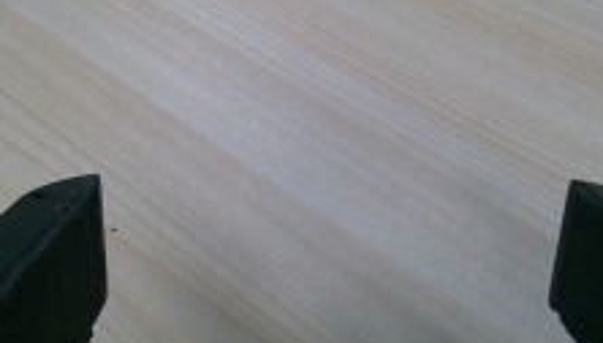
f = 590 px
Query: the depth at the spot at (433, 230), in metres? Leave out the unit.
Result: 0.144
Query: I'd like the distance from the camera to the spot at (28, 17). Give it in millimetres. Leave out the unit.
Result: 183
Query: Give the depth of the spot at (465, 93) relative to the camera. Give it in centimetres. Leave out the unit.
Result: 16.1
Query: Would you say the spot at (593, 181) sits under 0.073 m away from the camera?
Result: no
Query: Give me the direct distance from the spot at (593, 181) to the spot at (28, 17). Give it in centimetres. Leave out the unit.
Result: 17.0
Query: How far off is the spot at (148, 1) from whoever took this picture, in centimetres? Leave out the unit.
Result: 18.3
